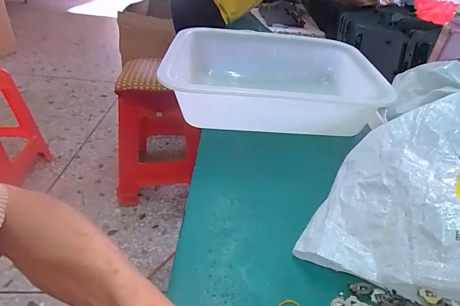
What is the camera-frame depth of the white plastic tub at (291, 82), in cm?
58.1
